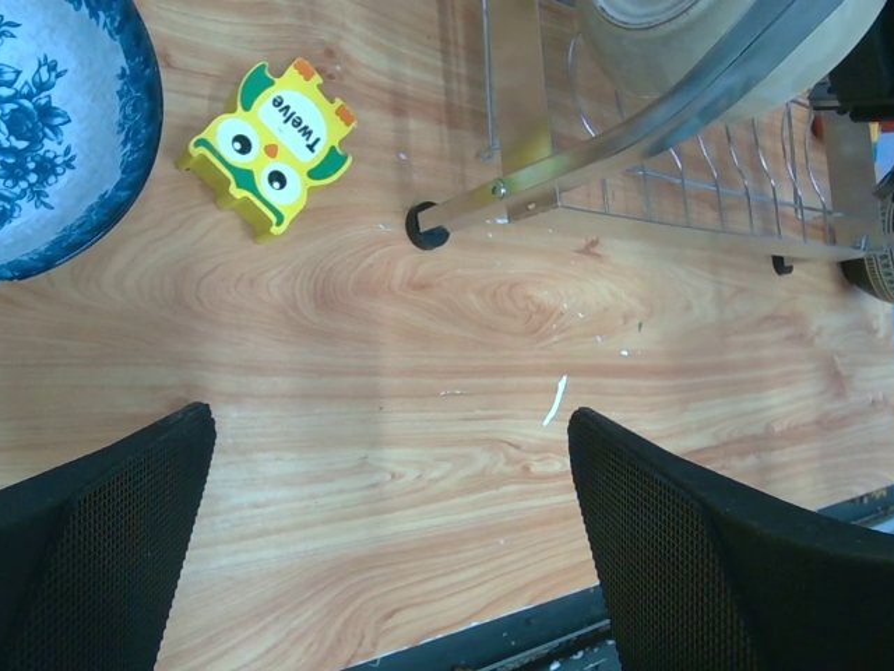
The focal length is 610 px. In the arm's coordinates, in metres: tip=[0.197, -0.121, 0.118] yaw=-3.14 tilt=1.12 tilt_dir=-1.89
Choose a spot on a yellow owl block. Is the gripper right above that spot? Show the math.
Yellow owl block: at (267, 154)
Where the gripper would land: (236, 420)
Error right in the image: about -0.001 m
Error up in the image: about 0.105 m
Image right, in the arm's axes = (cos(yaw), sin(yaw)) = (cos(-3.14), sin(-3.14)) = (-1.000, -0.002)
Image up, in the arm's axes = (-sin(yaw), cos(yaw)) = (0.002, -1.000)
Move = error right * image right + error up * image up = -0.001 * (-1.000, -0.002) + 0.105 * (0.002, -1.000) = (0.001, -0.105) m
Goal = tip + move = (0.197, -0.121) + (0.001, -0.105) = (0.198, -0.226) m
Distance to move = sqrt(0.001^2 + (-0.105)^2) = 0.105 m
Lined up (within 0.02 m)? 0.105 >= 0.02, so no
